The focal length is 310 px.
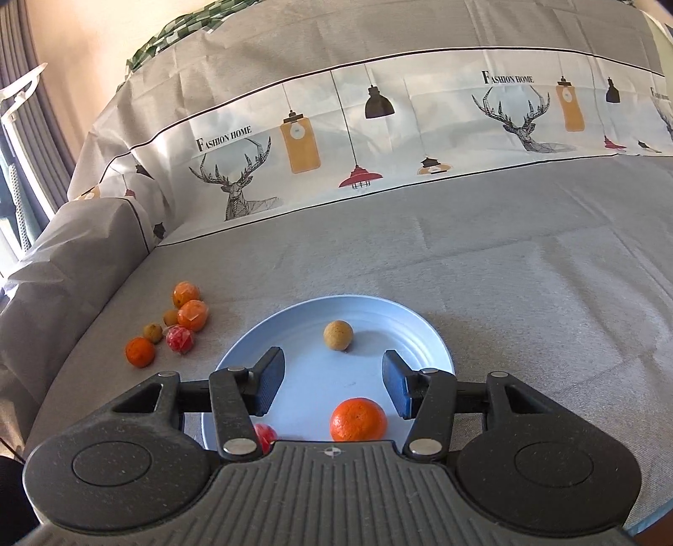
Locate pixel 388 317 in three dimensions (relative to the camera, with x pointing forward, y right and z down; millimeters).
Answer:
(274, 49, 32)

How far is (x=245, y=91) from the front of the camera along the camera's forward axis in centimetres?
54.0

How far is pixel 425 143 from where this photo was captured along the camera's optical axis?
554 mm

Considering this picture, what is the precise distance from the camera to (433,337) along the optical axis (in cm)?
23.1

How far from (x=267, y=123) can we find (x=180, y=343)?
18.30 inches

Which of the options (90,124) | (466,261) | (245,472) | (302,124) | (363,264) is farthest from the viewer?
(90,124)

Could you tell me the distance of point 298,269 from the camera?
1.320 ft

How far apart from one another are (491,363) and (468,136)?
0.497 m

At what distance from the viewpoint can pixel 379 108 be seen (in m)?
0.539

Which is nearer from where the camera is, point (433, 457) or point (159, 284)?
point (433, 457)

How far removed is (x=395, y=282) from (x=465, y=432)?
0.187 meters

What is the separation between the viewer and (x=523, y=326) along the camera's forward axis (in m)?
0.240

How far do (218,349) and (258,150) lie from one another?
0.440 metres

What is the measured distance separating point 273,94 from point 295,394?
21.95 inches

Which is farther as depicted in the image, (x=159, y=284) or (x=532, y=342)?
(x=159, y=284)

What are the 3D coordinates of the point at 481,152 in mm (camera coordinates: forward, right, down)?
(516, 282, -246)

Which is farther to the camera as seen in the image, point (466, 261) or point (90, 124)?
point (90, 124)

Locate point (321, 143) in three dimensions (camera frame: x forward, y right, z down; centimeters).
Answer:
(57.8, -2.3, -27.3)

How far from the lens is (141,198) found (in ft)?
1.811

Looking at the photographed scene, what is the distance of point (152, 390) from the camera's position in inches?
3.00

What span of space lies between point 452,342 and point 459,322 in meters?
0.024

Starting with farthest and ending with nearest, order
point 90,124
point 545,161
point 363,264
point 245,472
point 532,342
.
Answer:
point 90,124 > point 545,161 > point 363,264 > point 532,342 > point 245,472

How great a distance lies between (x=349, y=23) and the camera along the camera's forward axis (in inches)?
18.35
